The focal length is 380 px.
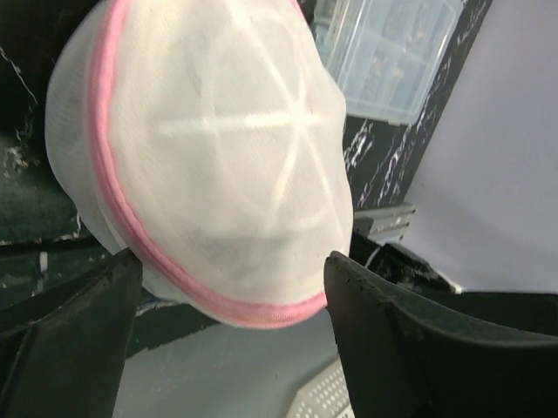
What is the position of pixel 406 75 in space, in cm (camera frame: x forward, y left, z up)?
(39.9, -12.8, 13.6)

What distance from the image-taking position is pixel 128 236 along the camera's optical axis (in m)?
0.125

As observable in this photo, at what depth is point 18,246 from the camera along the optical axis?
20.7cm

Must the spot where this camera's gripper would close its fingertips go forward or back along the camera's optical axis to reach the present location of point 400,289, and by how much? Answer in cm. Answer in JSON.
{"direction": "back", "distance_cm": 4.2}

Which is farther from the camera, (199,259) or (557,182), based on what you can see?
(557,182)

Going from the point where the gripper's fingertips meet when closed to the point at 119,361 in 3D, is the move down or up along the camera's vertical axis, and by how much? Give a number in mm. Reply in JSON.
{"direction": "down", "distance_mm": 31}

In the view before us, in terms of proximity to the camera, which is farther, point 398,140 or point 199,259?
point 398,140

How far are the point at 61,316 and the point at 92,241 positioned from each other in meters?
0.185

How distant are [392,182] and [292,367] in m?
0.354

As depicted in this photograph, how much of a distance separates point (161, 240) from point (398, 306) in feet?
0.265

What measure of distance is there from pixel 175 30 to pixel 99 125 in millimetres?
45

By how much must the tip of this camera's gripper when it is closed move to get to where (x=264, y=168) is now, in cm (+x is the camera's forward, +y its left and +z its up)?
(0.8, -1.3, 3.6)

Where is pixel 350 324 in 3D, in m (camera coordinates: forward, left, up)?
(0.119, -0.022, -0.036)

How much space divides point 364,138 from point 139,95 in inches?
15.54

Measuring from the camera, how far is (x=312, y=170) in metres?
0.175

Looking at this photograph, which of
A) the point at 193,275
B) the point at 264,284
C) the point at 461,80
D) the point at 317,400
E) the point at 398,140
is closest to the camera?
the point at 193,275

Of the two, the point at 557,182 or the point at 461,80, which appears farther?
the point at 461,80

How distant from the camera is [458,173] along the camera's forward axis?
2.291 ft

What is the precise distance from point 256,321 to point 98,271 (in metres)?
0.071

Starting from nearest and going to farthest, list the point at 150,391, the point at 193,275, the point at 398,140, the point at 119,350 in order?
the point at 119,350
the point at 193,275
the point at 150,391
the point at 398,140

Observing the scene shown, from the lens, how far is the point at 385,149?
55.0 centimetres

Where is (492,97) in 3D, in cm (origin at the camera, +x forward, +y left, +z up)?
(65.9, -34.8, 18.4)

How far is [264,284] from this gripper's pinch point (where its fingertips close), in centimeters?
2.1

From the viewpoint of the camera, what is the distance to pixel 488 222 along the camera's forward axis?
67.7 centimetres

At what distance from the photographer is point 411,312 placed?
0.088 m

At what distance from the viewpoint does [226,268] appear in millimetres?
148

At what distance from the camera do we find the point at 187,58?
0.134m
